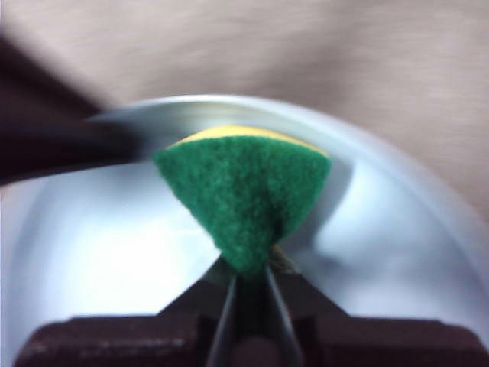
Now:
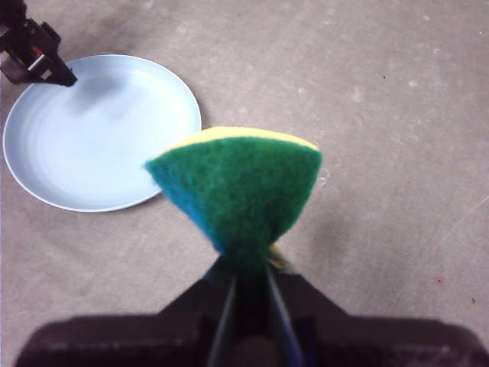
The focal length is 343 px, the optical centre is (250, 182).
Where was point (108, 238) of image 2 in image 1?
hidden
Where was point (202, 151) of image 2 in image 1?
moved
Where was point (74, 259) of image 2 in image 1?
hidden
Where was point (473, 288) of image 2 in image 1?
out of view
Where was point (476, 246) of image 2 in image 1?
out of view
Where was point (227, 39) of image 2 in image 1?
out of view
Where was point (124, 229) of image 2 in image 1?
hidden
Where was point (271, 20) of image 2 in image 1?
out of view
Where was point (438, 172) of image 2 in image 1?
out of view
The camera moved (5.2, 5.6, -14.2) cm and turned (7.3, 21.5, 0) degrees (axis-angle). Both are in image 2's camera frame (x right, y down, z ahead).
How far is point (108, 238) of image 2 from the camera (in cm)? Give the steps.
Same point in image 1: hidden, so can't triangulate
Depth by eye ≈ 34.1 cm
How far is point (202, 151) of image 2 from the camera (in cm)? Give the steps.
Same point in image 1: it moved, so can't triangulate
Depth by eye ≈ 10.5 cm
